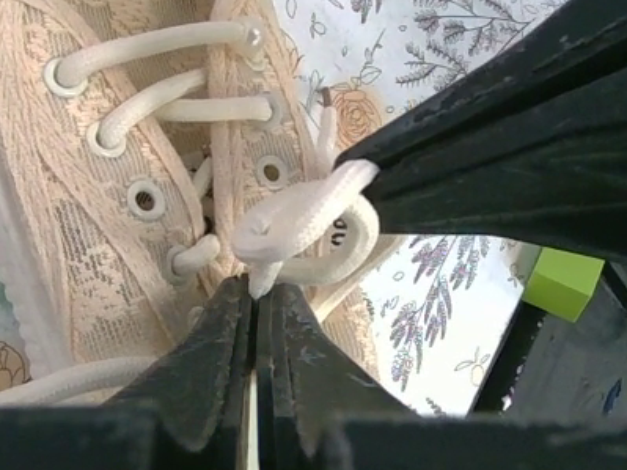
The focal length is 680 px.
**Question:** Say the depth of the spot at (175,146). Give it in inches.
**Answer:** 6.0 in

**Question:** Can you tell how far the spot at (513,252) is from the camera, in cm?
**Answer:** 30.9 cm

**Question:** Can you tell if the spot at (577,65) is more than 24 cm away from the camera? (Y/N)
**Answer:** N

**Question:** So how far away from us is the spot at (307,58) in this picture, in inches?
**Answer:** 9.7 in

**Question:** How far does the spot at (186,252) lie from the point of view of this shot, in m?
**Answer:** 0.140 m

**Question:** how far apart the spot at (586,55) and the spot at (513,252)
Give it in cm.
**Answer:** 21.6 cm

